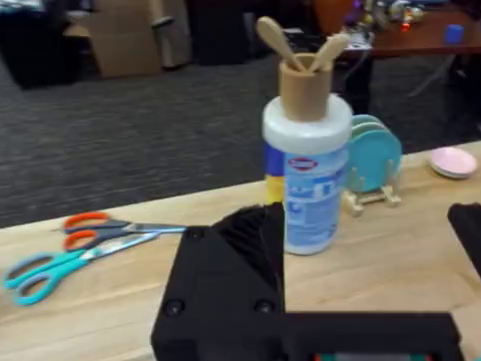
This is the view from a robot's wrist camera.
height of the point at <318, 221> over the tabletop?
around 0.073 m
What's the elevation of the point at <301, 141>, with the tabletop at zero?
around 0.205 m
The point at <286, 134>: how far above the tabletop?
around 0.211 m
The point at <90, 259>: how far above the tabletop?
around 0.000 m
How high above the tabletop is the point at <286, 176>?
around 0.151 m
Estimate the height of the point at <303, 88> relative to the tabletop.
around 0.255 m
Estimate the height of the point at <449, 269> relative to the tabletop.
around 0.000 m
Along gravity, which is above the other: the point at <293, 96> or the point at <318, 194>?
the point at <293, 96>
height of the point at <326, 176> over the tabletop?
around 0.152 m
